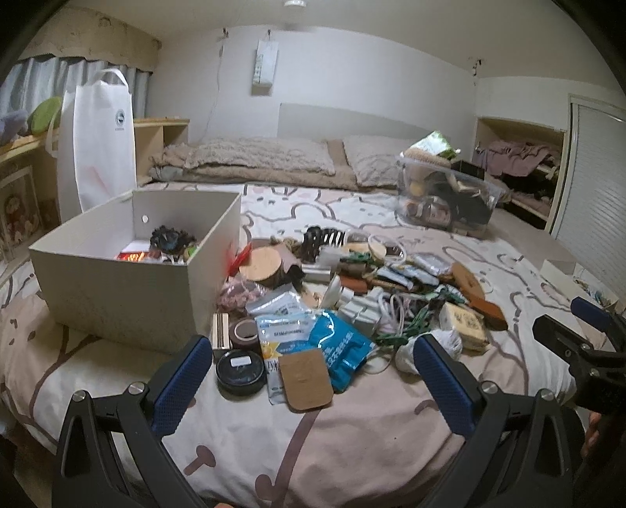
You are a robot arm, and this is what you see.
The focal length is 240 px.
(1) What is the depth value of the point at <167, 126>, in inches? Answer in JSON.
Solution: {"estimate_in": 42.3}
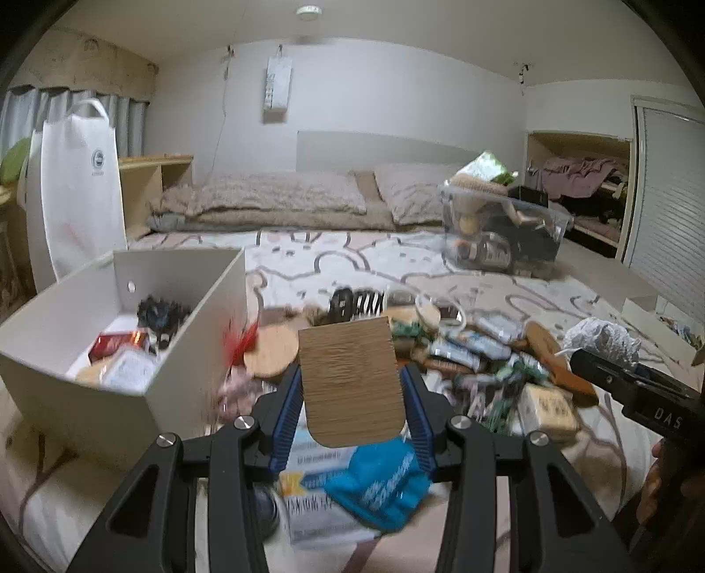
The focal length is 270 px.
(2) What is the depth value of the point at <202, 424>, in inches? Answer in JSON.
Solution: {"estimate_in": 7.3}
